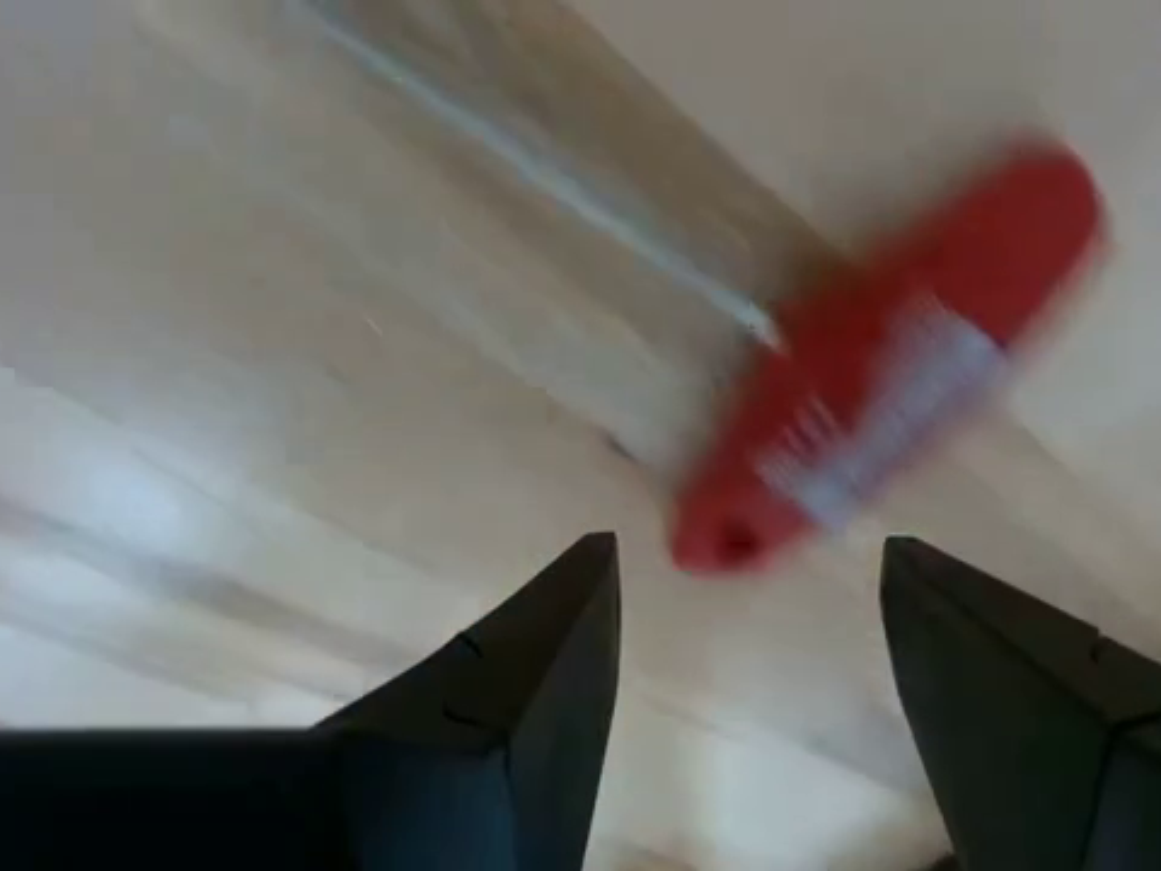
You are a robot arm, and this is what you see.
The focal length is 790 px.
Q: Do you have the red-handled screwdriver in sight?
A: Yes.
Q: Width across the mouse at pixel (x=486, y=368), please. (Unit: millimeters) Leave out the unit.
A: Not in this picture.
